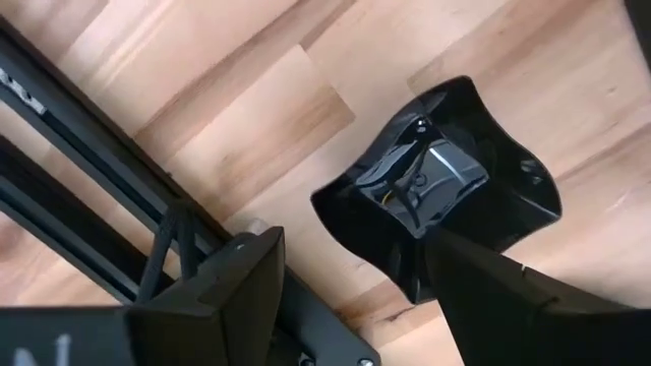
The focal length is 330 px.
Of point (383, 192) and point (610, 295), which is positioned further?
point (610, 295)

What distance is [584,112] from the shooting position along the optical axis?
16.3 cm

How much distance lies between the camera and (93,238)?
186mm

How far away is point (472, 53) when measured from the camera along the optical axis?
15.5cm

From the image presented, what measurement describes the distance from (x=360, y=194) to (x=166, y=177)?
107 mm

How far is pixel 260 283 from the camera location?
0.079m

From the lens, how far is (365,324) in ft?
0.732

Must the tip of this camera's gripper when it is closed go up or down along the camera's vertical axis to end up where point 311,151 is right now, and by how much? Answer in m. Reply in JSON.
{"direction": "up", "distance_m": 0.037}

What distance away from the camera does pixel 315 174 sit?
181 mm

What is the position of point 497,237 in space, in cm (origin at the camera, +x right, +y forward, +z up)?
(8.4, 16.2, -2.5)

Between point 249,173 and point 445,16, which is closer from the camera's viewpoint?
point 445,16

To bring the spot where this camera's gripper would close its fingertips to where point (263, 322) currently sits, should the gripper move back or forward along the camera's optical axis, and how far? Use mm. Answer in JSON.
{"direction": "back", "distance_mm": 27}

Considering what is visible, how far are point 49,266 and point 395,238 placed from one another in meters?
0.222

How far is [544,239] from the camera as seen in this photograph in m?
0.192

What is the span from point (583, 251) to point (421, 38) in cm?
15.8

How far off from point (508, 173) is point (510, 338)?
0.107 metres

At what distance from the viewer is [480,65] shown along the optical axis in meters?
0.157

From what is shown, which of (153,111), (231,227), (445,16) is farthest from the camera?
(231,227)

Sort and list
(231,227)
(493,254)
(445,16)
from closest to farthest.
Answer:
(493,254)
(445,16)
(231,227)

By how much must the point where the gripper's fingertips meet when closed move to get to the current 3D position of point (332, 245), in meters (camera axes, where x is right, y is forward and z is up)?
(-0.008, 0.089, -0.017)

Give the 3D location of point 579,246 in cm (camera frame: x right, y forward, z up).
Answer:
(14.9, 19.3, -3.6)

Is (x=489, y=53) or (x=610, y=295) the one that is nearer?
(x=489, y=53)

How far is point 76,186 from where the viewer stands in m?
0.188

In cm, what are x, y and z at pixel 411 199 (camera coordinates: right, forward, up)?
(4.6, 18.2, -0.7)

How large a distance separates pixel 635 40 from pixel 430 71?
93 mm

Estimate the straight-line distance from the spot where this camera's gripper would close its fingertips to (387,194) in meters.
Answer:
0.076

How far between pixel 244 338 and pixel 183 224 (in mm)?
116
